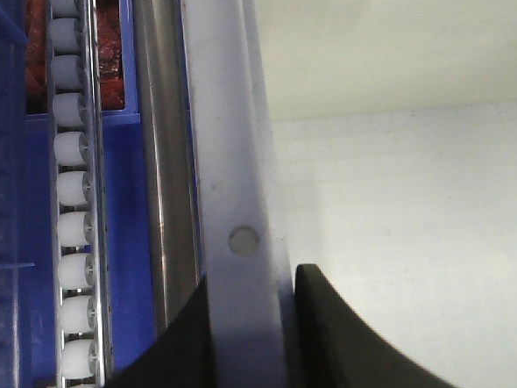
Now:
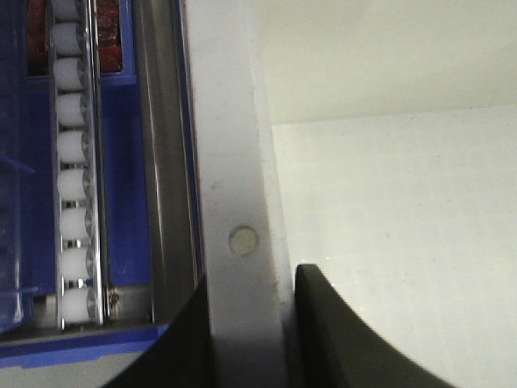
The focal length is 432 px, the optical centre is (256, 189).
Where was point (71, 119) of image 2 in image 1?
[71, 158]
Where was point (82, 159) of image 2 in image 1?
[83, 201]
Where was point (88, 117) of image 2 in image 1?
[90, 155]
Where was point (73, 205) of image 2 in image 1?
[73, 251]
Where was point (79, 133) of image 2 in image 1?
[80, 174]
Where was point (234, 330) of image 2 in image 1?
moved
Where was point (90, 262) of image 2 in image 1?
[91, 312]
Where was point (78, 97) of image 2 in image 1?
[79, 134]
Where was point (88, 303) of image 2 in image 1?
[90, 358]
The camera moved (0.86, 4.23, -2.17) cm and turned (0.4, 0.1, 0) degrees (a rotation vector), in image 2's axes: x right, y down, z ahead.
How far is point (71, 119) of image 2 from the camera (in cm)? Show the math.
Same point in image 1: (71, 158)
Lens distortion: small
Without the rotation = (71, 158) rotated by (-0.4, -0.1, 0) degrees = (70, 161)
Shift in y = 161 - 119 = 42 px
Pixels from centre = 161 - 189 = -28 px
Depth = (focal length * move down - pixels from centre * move ahead) / shift = (432 * 4.23 - (-28) * (-2.17)) / 42 = (1827.36 - 60.76) / 42 = 1766.6 / 42 = 42.1 cm
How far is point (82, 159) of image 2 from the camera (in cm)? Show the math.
Same point in image 1: (83, 201)
Lens distortion: small
Without the rotation = (83, 201) rotated by (-0.4, -0.1, 0) degrees = (82, 204)
Shift in y = 204 - 159 = 45 px
Pixels from centre = 204 - 189 = 15 px
Depth = (focal length * move down - pixels from centre * move ahead) / shift = (432 * 4.23 - 15 * (-2.17)) / 45 = (1827.36 - (-32.55)) / 45 = 1859.91 / 45 = 41.3 cm
